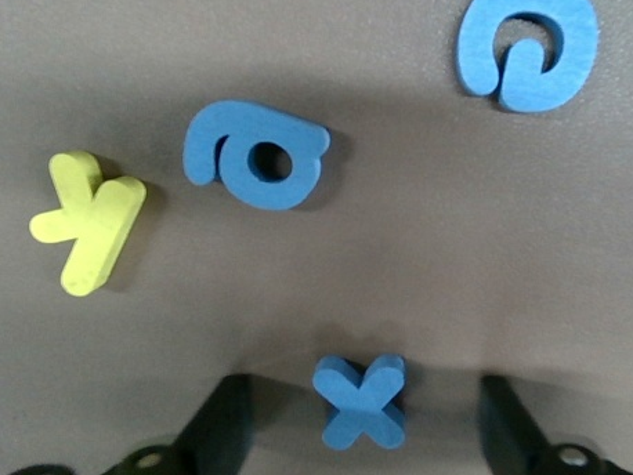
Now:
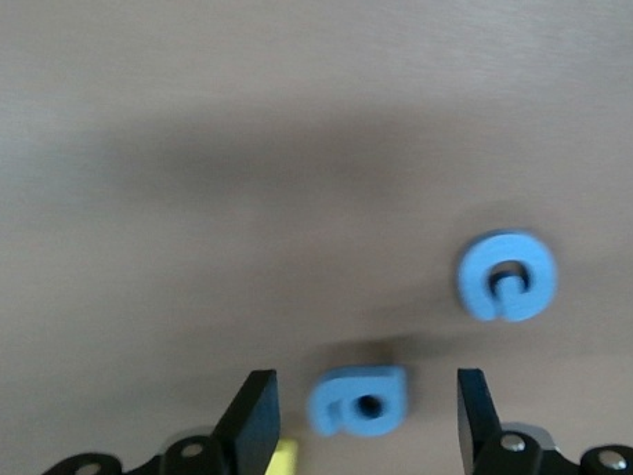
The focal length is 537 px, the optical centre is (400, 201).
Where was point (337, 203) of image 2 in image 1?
out of view
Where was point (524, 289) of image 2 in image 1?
[543, 66]
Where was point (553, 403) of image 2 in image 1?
[517, 263]
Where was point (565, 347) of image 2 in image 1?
[564, 187]
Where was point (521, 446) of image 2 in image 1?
on the gripper
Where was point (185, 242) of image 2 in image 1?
out of view
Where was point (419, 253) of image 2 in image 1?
out of view
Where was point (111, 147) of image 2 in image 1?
out of view
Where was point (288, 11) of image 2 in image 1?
out of view
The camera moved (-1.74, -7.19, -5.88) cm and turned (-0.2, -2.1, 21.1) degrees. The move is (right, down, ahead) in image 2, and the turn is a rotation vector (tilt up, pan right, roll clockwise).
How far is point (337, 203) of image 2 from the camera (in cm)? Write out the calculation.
Match in image 1: out of view, so can't triangulate
Estimated depth ≈ 18.0 cm
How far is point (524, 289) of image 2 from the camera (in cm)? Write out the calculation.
Match in image 1: (543, 66)
Lens distortion: small
Corrected for the turn = (543, 66) rotated by (0.2, 2.1, -21.1) degrees = (505, 16)
Shift in y = 16 − 289 = -273 px
Pixels from centre = 16 − 201 = -185 px
Depth = (focal length × move down − pixels from centre × move ahead) ÷ shift = (537 × (-7.19) − (-185) × (-5.88)) ÷ (-273) = (-3861.03 − 1087.8) ÷ (-273) = -4948.83 ÷ (-273) = 18.1 cm
